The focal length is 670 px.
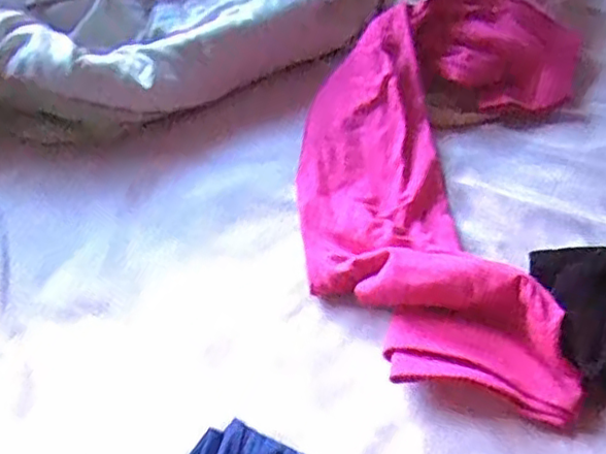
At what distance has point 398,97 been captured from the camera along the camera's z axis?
74.7cm

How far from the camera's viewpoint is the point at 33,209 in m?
0.756

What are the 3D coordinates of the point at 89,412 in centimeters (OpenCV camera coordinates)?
(-18.6, 16.2, 59.7)

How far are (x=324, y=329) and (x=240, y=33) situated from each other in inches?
14.62

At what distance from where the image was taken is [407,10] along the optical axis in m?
0.780

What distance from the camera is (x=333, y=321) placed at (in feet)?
2.079

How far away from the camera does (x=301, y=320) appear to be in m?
0.642

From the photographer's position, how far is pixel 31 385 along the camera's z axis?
61.8 cm

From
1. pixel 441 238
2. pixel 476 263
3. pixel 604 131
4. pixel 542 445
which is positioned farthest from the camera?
pixel 604 131

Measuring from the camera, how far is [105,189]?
0.769 m

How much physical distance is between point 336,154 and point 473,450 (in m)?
0.354

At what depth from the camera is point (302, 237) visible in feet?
2.223

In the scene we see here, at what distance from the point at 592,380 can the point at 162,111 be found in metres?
0.533

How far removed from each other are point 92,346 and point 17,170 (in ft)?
0.878

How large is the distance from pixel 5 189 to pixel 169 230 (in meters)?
0.207

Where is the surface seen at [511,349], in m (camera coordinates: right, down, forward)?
(0.177, 0.103, 0.552)

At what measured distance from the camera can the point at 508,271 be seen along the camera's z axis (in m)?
0.553

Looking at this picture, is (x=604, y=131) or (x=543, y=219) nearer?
(x=543, y=219)

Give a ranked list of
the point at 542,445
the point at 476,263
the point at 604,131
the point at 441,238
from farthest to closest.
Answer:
the point at 604,131, the point at 441,238, the point at 476,263, the point at 542,445

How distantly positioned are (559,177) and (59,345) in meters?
0.533

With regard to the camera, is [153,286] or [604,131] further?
[604,131]

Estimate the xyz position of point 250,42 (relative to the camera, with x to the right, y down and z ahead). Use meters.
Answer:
(-0.060, -0.216, 0.805)

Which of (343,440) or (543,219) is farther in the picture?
(543,219)
